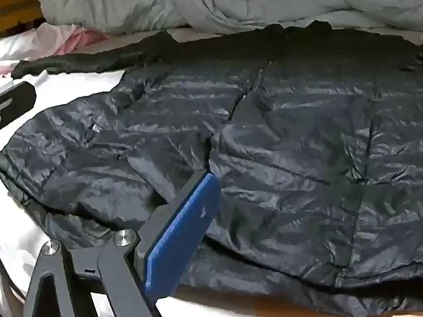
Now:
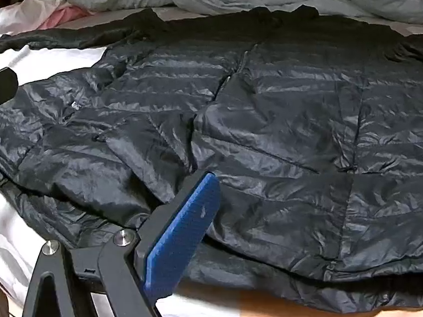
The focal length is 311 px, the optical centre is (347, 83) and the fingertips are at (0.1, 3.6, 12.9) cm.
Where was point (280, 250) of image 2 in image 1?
[292, 259]
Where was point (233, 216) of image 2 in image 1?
[248, 228]
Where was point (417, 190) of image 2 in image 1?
out of view
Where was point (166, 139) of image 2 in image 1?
[185, 158]
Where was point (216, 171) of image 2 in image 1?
[232, 187]
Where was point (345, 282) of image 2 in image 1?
[355, 288]
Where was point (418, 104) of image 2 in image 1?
out of view
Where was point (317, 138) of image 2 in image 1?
[329, 152]
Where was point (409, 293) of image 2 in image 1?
[419, 297]
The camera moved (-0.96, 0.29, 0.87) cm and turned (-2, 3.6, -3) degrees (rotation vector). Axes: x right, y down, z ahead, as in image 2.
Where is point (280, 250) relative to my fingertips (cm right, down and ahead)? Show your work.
In image 1: (292, 259)
Lens distortion: large, but it has little effect on this depth
Without the rotation = (292, 259) rotated by (2, -3.6, 3) degrees = (264, 244)
Parallax in x = 264 - 280 = -16 px
Pixels from centre = 264 - 347 = -83 px
Depth = (focal length × move right - pixels from centre × move ahead) / parallax = (311 × (-0.96) - (-83) × 0.87) / (-16) = (-298.56 - (-72.21)) / (-16) = -226.35 / (-16) = 14.1 cm
Right of the camera ≈ -3.5 cm
Down from the camera ≈ 8.6 cm
Offset = (right, down, depth) - fingertips = (-3.5, 8.6, 14.1) - (0.1, 3.6, 12.9) = (-3.6, 5.0, 1.2) cm
Between the fingers? no
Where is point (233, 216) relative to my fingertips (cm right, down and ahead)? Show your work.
In image 1: (248, 228)
Lens distortion: too large to triangulate
Depth ≈ 15.8 cm
Right of the camera ≈ -6.6 cm
Down from the camera ≈ 7.7 cm
Offset = (right, down, depth) - fingertips = (-6.6, 7.7, 15.8) - (0.1, 3.6, 12.9) = (-6.7, 4.1, 2.9) cm
Between the fingers? no
